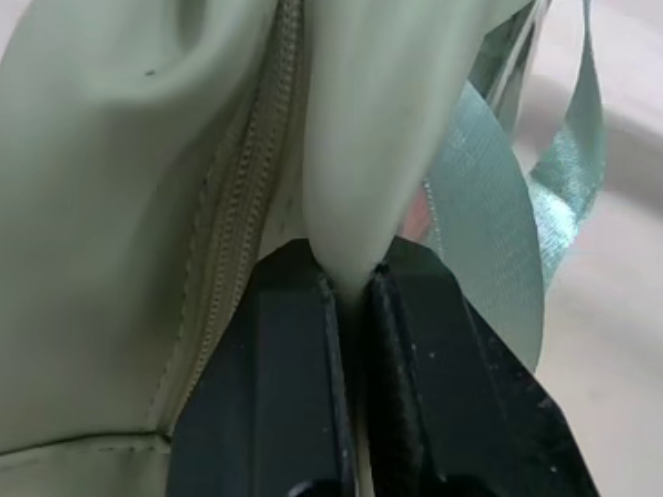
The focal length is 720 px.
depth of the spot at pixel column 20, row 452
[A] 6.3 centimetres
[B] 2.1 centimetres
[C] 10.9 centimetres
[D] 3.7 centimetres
C
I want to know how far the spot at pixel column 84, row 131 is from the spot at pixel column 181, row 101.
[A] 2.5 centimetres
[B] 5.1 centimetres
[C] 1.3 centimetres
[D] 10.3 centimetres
C
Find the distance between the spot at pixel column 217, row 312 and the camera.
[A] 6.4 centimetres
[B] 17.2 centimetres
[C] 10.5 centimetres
C
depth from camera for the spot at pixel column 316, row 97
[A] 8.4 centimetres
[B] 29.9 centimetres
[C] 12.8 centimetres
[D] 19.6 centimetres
A
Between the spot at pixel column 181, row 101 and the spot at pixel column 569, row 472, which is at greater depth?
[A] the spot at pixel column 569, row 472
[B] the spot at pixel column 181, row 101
B
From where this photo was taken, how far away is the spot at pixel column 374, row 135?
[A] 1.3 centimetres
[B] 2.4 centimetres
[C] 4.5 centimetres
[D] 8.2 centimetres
D
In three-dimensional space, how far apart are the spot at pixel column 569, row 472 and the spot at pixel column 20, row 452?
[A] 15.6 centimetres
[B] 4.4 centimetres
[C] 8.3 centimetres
C
